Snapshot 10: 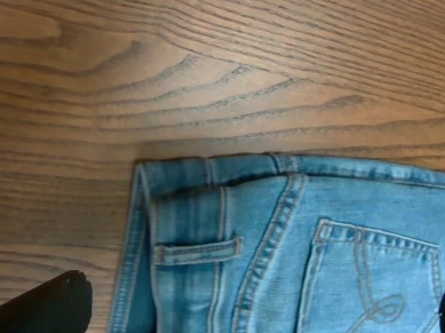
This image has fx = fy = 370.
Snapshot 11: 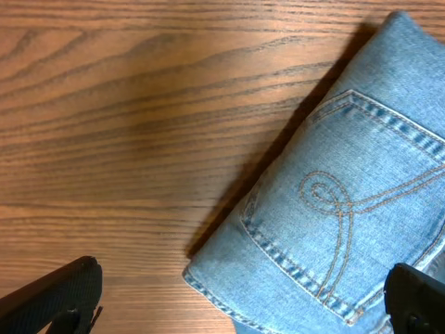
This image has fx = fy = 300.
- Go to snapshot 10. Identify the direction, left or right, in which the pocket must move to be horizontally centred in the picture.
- left
